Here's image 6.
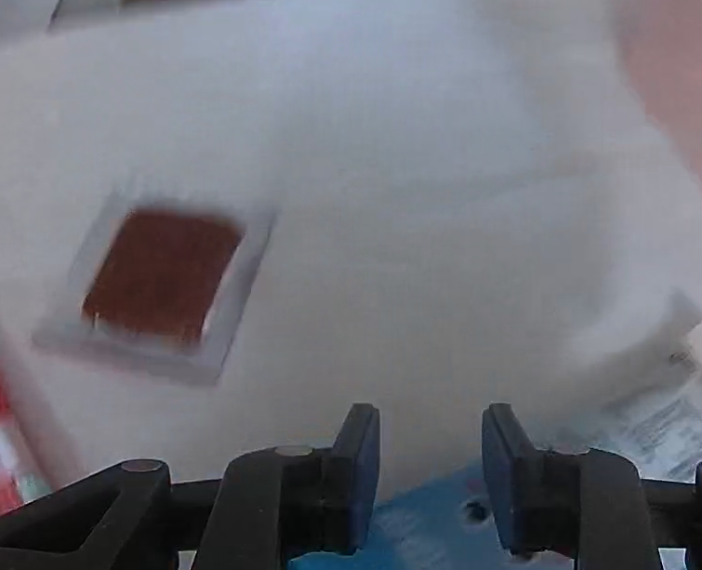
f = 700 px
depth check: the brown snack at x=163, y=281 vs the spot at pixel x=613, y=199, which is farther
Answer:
The spot at pixel x=613, y=199
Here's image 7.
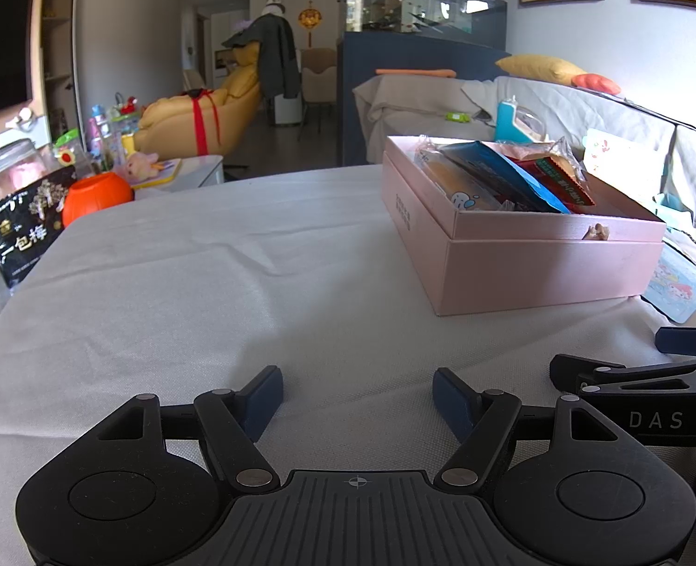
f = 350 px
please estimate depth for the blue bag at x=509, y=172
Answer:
About 0.202 m
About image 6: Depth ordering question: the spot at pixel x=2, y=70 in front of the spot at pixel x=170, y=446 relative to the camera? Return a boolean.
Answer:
False
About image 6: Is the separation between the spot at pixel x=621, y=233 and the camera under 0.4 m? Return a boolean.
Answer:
True
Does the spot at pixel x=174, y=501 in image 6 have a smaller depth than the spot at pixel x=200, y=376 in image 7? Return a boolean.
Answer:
True
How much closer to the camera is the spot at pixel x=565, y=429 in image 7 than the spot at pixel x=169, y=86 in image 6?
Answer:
0.210 m
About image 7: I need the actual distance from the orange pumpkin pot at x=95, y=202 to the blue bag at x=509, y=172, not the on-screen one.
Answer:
About 0.602 m
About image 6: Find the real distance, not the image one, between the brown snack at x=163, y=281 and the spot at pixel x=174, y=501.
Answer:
About 0.125 m
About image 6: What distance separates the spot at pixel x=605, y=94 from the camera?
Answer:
About 0.291 m
